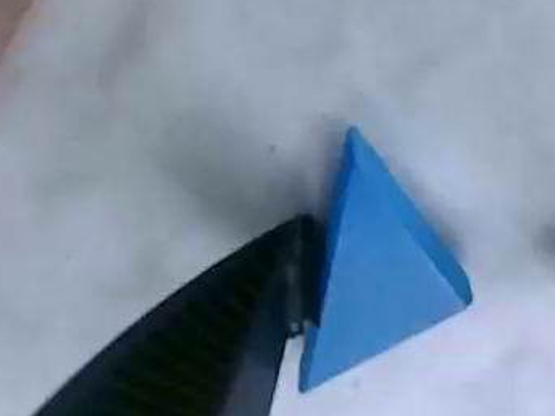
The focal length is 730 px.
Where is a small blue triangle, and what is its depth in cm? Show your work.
Location: (378, 262)
Opposite edges: (324, 258), (470, 284)
Size in pixels = sqrt((470 - 324)^2 + (284 - 258)^2) = 148 px
Physical size ≈ 2.4 cm
Depth = focal length * physical size / size in pixels = 730 * 2.4 / 148 = 11.8 cm
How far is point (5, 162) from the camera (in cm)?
11.4
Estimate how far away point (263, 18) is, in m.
0.104
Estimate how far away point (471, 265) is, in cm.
12.0
